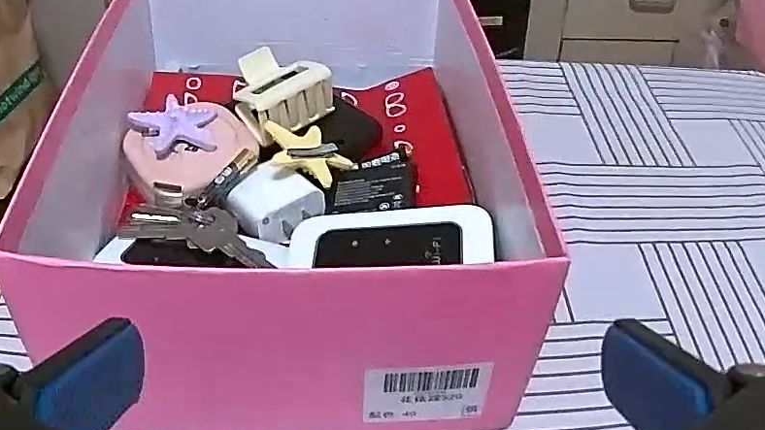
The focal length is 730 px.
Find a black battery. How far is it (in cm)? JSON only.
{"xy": [378, 183], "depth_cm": 39.2}
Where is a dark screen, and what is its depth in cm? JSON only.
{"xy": [390, 242], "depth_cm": 33.4}
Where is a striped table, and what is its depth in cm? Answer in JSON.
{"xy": [696, 217], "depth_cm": 42.5}
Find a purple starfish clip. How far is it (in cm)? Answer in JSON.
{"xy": [174, 128], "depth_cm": 39.8}
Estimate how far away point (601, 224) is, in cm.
41.8
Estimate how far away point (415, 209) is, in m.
0.347
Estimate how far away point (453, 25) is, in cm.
43.7
